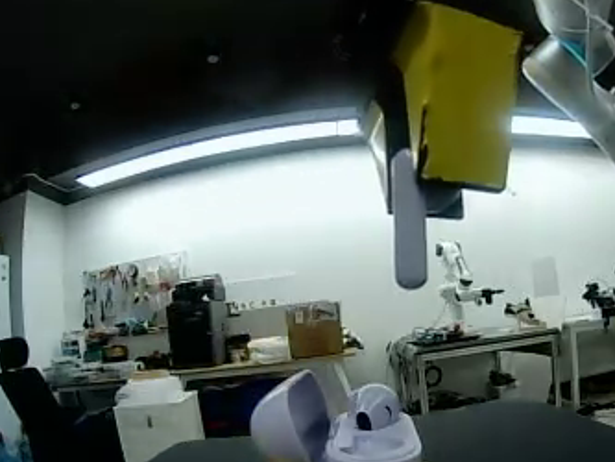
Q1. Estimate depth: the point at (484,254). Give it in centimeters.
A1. 295.5 centimeters

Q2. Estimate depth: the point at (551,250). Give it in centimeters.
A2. 288.6 centimeters

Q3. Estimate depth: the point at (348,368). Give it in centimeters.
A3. 282.2 centimeters

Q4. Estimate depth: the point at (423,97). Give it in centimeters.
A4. 7.2 centimeters

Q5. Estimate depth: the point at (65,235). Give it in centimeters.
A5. 361.9 centimeters

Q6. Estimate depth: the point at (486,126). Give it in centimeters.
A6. 7.1 centimeters

